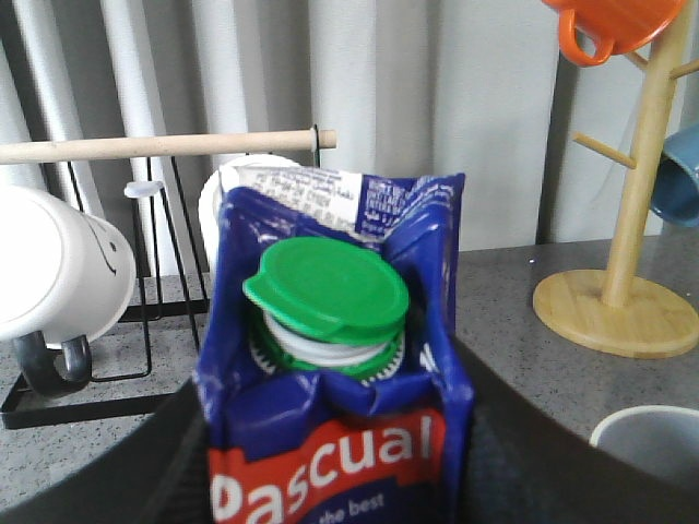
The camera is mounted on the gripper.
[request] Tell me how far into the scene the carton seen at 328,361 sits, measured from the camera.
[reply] 9.7 centimetres
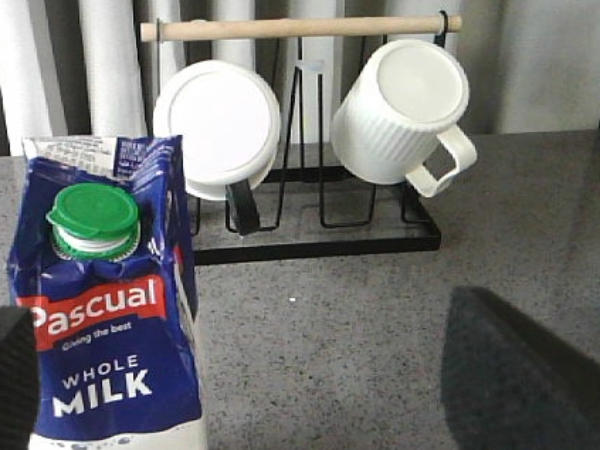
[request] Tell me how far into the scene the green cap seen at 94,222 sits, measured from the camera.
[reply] 24.3 centimetres
